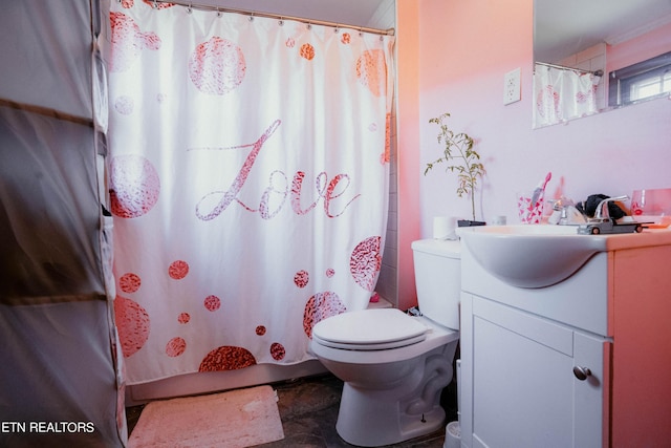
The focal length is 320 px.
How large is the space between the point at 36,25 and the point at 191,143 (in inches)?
29.4

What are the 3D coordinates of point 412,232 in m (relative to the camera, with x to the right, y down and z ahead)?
(0.45, 0.05, 1.83)

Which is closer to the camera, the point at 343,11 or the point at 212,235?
the point at 212,235

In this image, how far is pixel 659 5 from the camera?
2.73 ft

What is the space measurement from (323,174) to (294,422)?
1158 millimetres

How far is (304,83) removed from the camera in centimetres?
158

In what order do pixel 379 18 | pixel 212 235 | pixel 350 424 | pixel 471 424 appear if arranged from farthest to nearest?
pixel 379 18 → pixel 212 235 → pixel 350 424 → pixel 471 424

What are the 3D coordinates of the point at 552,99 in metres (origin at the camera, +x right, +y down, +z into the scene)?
(0.75, -0.43, 1.09)

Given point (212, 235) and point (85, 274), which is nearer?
point (85, 274)

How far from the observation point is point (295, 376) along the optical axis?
5.57ft

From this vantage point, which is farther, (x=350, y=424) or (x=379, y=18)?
(x=379, y=18)

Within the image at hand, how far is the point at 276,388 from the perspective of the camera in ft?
5.38

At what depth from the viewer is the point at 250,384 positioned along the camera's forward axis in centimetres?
164

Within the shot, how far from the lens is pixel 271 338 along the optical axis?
1.61 m

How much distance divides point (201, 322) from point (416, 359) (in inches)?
39.6

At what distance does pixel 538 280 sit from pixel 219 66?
1.52 m

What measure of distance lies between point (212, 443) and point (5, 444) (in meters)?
0.77

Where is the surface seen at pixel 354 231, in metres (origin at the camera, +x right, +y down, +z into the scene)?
(0.10, 0.04, 1.69)

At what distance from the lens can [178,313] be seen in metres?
1.49

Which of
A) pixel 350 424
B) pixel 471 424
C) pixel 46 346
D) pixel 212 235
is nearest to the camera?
pixel 46 346

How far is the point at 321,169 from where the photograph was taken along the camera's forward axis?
1.63 meters

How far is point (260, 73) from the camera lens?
1.53 m

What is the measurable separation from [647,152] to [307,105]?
1297mm
